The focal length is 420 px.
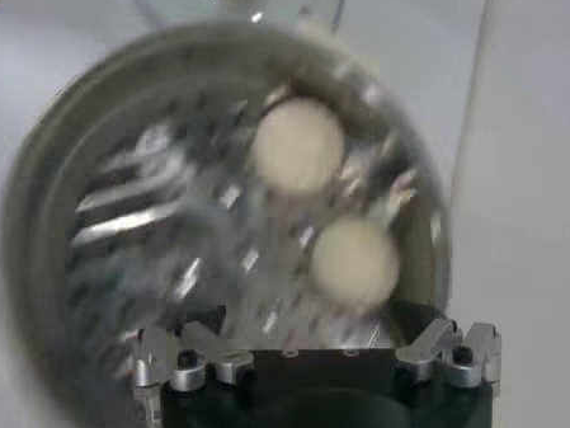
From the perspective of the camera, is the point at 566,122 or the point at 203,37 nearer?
the point at 203,37

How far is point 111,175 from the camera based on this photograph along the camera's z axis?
310 mm

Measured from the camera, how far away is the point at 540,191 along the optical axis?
0.481 m

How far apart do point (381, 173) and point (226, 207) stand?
133 mm

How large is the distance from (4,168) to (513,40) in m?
0.654

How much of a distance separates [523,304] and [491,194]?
14.3 centimetres

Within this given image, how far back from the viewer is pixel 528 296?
0.452m

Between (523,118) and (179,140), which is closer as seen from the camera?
(179,140)

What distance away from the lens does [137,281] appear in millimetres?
307

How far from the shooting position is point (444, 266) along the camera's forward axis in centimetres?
31.4

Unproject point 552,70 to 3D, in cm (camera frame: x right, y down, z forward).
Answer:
(33.1, -17.7, 50.6)

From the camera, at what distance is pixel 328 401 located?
0.133 m

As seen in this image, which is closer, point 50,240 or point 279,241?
point 50,240

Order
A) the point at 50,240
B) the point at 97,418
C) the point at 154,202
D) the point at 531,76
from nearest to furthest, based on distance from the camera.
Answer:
the point at 97,418 → the point at 50,240 → the point at 154,202 → the point at 531,76

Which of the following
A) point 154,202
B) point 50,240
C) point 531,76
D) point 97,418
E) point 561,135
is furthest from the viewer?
point 531,76

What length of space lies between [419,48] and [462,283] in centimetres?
34.0

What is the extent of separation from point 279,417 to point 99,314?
21.1 centimetres

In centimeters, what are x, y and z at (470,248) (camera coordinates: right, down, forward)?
(23.6, 4.4, 52.7)

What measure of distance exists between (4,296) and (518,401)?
0.460 metres

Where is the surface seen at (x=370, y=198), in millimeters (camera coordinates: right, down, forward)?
(74, -13, 362)

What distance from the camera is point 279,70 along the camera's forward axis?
1.096ft

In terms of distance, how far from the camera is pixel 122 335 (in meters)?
0.299

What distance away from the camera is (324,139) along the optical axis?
1.054 ft
